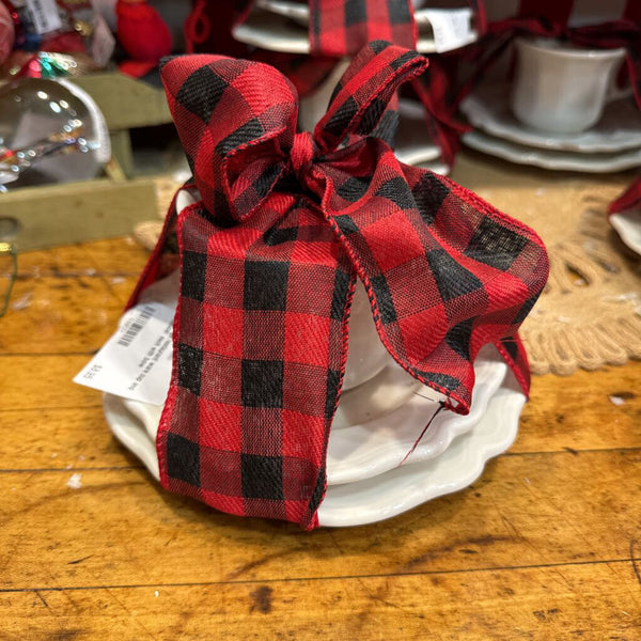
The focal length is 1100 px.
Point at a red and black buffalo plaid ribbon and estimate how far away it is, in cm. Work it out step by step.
Pixel: (308, 277)
Edge pixels: (256, 512), (376, 42)
Size in pixels = √((376 - 256)² + (512 - 42)²) = 485 px
True size ≈ 19.7 cm
Distance = focal length · true size / size in pixels = 1100 · 19.7 / 485 = 44.7 cm
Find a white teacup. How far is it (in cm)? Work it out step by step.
Pixel: (563, 84)
Edge pixels: (513, 91), (613, 79)
Size in pixels = √((613 - 513)² + (91 - 79)²) = 101 px
True size ≈ 6.8 cm
Distance = focal length · true size / size in pixels = 1100 · 6.8 / 101 = 74.1 cm
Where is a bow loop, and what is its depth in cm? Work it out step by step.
Pixel: (232, 127)
Edge pixels: (213, 57), (253, 208)
Size in pixels = √((253 - 213)² + (208 - 57)²) = 156 px
True size ≈ 6.3 cm
Distance = focal length · true size / size in pixels = 1100 · 6.3 / 156 = 44.4 cm
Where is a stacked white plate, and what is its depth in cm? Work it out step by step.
Pixel: (379, 439)
Edge pixels: (120, 439), (514, 436)
Size in pixels = √((514 - 120)² + (439 - 436)²) = 394 px
True size ≈ 17.1 cm
Distance = focal length · true size / size in pixels = 1100 · 17.1 / 394 = 47.7 cm
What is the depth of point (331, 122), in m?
0.464
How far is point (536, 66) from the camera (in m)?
0.728
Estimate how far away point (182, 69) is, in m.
0.443
